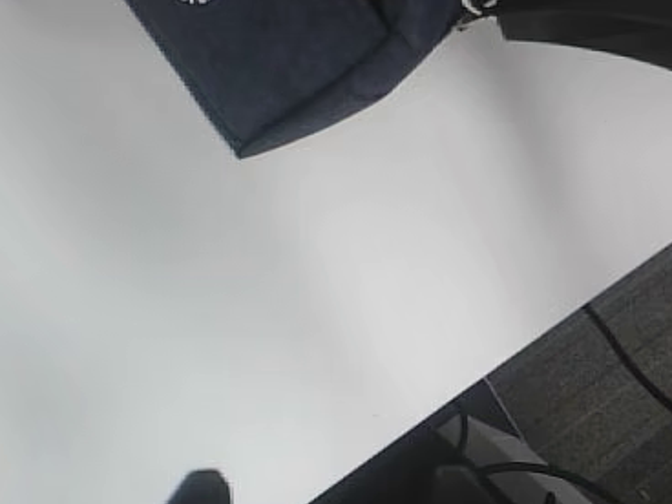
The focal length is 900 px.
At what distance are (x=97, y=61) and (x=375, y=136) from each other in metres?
0.131

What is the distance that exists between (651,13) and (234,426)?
24.7 centimetres

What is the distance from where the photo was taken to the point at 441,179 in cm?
44.3

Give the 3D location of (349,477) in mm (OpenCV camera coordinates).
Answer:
(7, 114, 447)

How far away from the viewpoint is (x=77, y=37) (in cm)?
39.0

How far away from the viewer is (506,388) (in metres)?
1.356

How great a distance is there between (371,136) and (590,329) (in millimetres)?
1062

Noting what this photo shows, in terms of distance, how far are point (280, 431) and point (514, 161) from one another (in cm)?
17.8

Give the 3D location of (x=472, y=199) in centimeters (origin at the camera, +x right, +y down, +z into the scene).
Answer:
(6.7, -2.6, 44.8)

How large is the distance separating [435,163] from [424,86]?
0.123 feet

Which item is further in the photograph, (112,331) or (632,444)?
(632,444)

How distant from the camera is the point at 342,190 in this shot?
427 millimetres

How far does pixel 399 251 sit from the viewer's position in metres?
0.435

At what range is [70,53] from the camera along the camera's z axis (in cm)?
38.9

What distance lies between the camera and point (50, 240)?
15.08 inches

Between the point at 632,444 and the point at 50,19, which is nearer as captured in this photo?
the point at 50,19

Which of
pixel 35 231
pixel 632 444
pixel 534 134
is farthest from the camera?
pixel 632 444

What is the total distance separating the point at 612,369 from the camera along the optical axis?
1419mm

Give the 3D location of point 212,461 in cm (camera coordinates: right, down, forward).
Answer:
(-5.6, 9.5, 40.3)

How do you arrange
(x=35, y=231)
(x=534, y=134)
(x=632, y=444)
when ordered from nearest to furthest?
(x=35, y=231) < (x=534, y=134) < (x=632, y=444)

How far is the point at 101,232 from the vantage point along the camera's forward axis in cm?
39.0

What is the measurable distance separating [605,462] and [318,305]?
1116 mm
